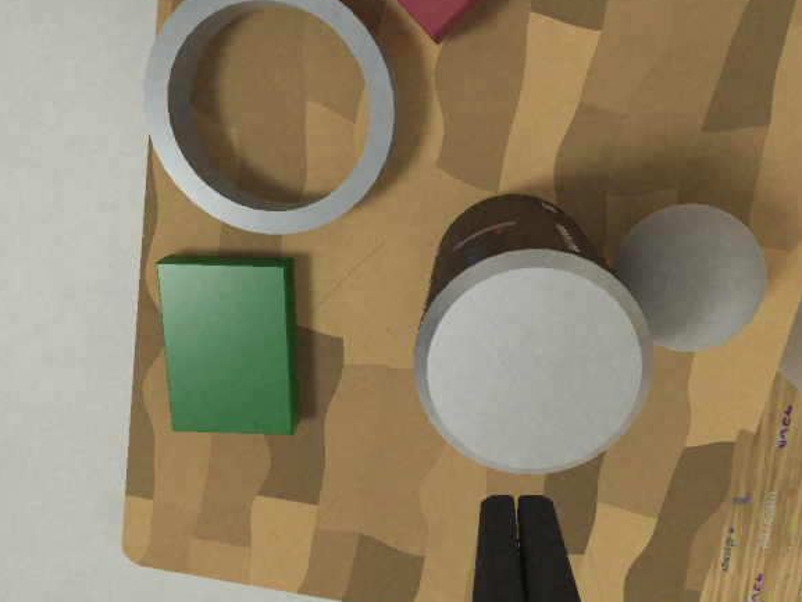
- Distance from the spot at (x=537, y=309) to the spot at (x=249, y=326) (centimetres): 15.8
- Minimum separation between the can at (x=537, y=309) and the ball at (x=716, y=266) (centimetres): 0.5
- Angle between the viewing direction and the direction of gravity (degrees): 16
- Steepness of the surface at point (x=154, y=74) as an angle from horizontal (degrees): 0
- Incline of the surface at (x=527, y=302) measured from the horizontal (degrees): 0
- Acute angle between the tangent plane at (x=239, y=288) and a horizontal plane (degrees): 0
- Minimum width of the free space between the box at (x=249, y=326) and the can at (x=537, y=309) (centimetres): 6.0
